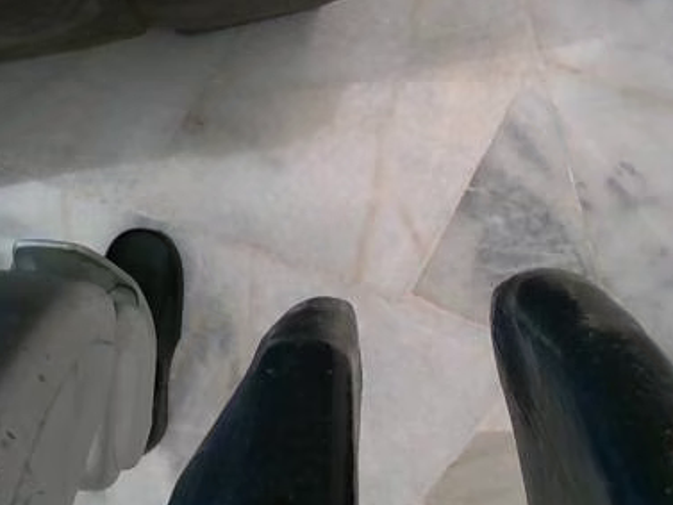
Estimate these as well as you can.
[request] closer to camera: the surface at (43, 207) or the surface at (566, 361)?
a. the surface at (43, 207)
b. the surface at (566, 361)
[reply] b. the surface at (566, 361)
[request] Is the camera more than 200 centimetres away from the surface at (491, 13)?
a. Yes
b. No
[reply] b. No
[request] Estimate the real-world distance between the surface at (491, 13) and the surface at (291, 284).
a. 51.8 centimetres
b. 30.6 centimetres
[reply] b. 30.6 centimetres
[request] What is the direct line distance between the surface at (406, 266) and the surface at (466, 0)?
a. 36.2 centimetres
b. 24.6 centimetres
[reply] b. 24.6 centimetres
